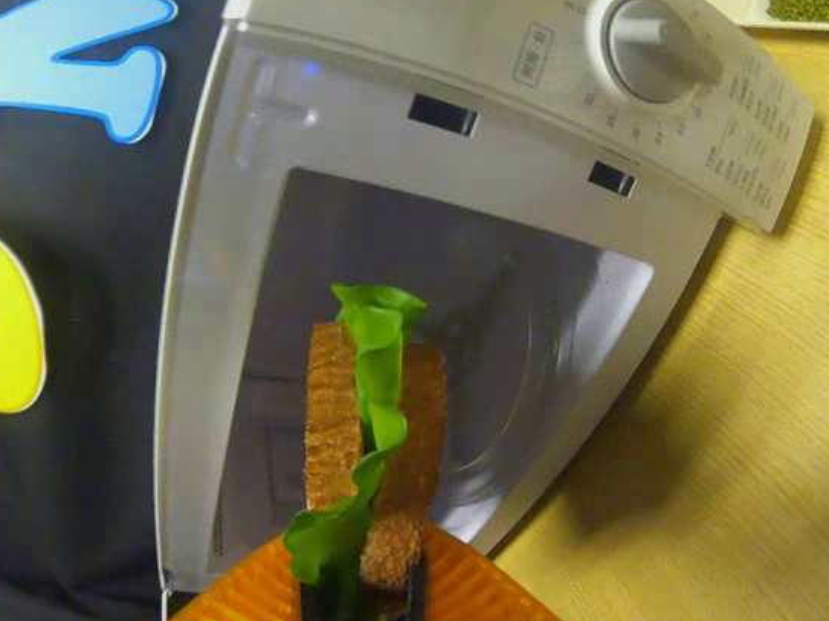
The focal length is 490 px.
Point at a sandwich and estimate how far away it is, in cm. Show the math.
Pixel: (373, 406)
Edge pixels: (304, 454), (439, 472)
Apparent size = sqrt((439 - 304)**2 + (472 - 454)**2) = 136 px
Real size ~ 3.5 cm
Distance = focal length * real size / apparent size = 490 * 3.5 / 136 = 12.6 cm
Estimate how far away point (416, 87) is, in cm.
12.2
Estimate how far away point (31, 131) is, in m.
0.377
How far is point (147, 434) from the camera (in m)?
0.565
